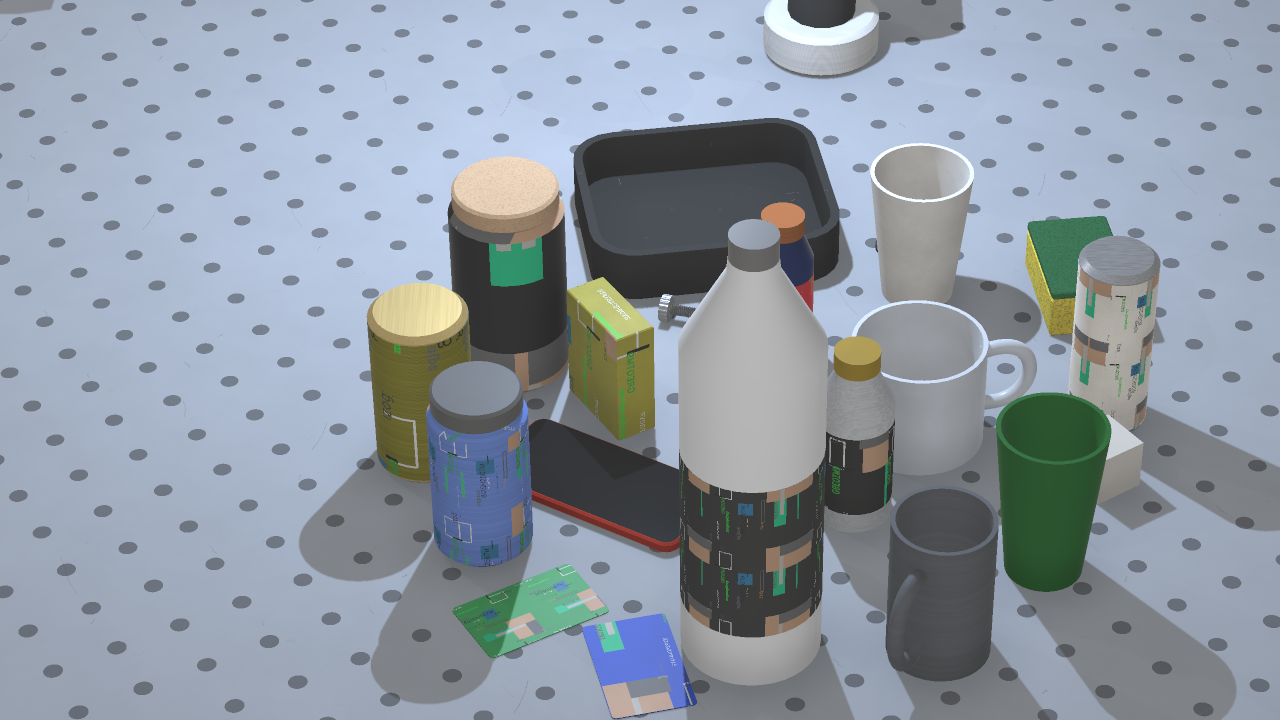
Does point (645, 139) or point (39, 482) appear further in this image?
point (645, 139)

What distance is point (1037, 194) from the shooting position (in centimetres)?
252.9

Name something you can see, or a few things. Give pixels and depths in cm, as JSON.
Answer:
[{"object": "mug", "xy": [939, 381], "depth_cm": 223.0}, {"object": "card", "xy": [530, 610], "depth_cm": 217.4}]

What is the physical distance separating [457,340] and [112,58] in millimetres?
604

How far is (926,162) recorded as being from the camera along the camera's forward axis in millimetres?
2409

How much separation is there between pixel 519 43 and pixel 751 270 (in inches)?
30.88

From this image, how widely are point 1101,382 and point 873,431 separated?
0.185 meters

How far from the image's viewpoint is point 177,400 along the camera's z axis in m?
2.350

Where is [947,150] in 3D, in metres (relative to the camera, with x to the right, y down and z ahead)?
(0.215, -0.146, 2.397)

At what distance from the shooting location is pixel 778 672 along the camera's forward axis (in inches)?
83.29

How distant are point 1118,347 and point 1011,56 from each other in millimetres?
482

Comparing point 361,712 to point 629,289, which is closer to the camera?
point 361,712

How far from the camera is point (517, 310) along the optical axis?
2300mm

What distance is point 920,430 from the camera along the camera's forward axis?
7.389 feet

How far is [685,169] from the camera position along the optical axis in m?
2.555

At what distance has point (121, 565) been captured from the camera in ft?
7.267

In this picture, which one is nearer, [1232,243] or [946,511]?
[946,511]

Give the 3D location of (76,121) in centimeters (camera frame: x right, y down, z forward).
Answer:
(-43.1, -18.2, 262.3)
